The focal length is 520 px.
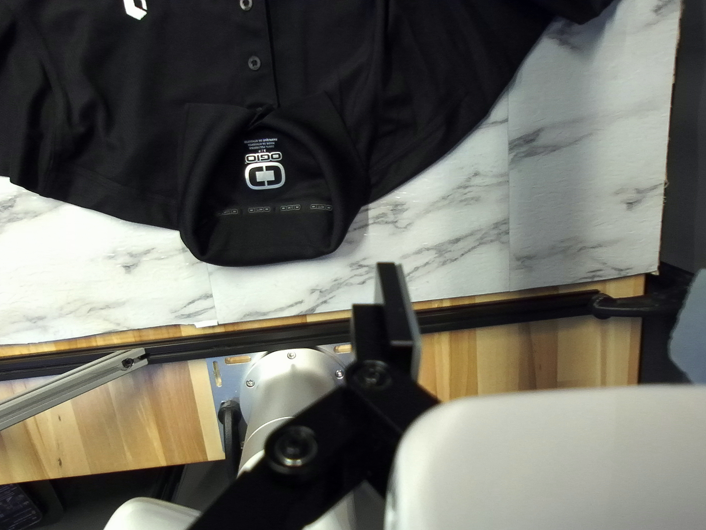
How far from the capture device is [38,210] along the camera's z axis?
0.486 metres

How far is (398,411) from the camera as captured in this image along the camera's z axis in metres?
0.093

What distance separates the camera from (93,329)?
0.526 metres

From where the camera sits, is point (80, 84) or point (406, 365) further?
point (80, 84)

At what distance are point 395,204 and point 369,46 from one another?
14.6 centimetres

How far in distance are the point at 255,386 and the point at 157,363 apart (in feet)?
0.363

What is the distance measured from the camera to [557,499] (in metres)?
0.063

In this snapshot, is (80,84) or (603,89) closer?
(80,84)

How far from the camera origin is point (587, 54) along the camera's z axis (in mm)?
481

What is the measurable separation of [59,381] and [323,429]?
0.461m

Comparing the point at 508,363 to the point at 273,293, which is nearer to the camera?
the point at 273,293

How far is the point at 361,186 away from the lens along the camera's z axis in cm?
49.7

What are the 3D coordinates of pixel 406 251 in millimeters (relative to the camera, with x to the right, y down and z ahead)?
(53, -14, 527)

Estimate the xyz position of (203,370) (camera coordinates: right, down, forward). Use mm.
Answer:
(-161, 114, 551)

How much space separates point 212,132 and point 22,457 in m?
0.432

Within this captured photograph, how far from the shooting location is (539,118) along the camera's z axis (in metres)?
0.496

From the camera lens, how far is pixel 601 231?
0.535 meters
